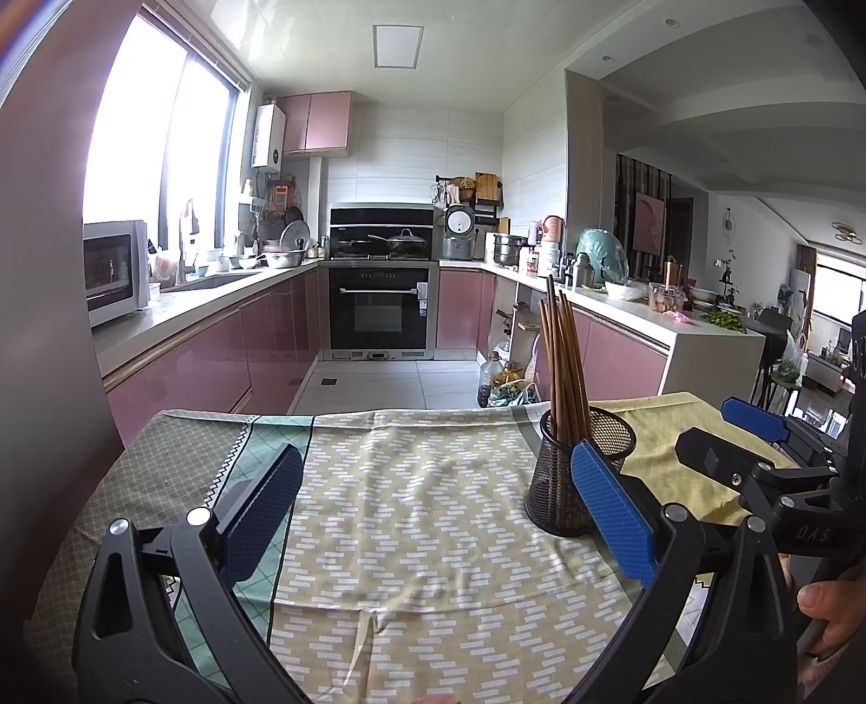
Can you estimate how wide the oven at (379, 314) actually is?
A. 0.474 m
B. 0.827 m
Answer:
B
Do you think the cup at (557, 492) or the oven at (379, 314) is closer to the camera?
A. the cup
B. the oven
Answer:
A
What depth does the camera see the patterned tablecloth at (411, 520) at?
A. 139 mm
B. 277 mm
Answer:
B
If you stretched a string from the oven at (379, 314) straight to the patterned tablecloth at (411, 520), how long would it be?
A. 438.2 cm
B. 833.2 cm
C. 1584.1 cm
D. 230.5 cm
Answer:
D
